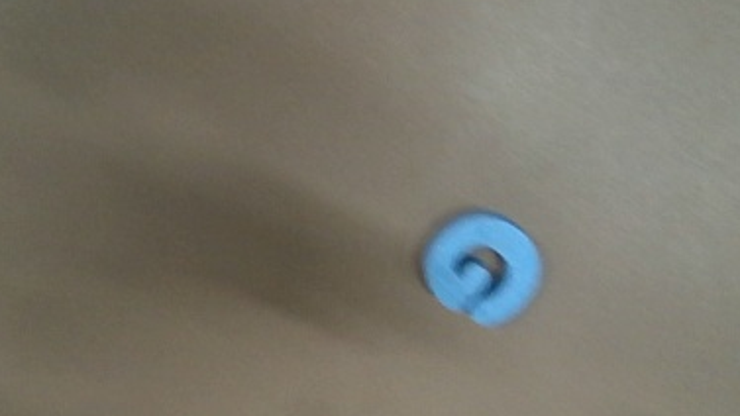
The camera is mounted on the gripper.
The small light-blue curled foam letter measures 3 cm across.
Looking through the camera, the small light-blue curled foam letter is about 22 cm away.
